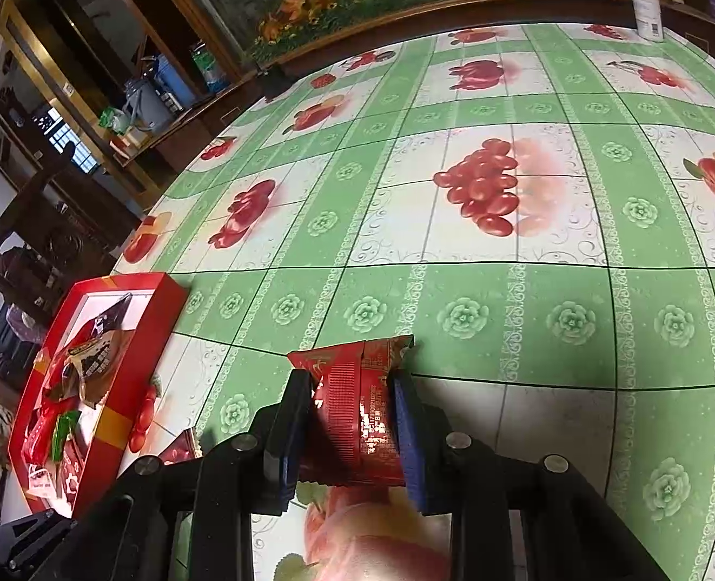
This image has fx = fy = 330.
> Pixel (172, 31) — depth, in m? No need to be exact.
1.03 m or so.
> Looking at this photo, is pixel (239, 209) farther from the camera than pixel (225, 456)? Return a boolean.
true
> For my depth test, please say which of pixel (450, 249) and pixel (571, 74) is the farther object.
That's pixel (571, 74).
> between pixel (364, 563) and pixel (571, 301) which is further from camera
That's pixel (571, 301).
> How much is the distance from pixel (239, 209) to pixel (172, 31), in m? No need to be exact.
Roughly 1.56 m.
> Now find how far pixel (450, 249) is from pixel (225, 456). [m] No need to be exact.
0.14 m or so.
